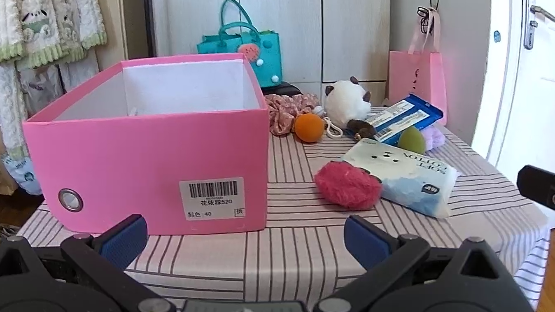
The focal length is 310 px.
<question>Does a rightward nudge carry the pink box located at (x=166, y=140) toward the centre or away from the centre of the image?</question>
<answer>toward the centre</answer>
<question>If x were measured leftward from the right edge, which of the pink box located at (x=166, y=140) and the image centre would have the higher x, the object or the centre?</question>
<answer>the object</answer>
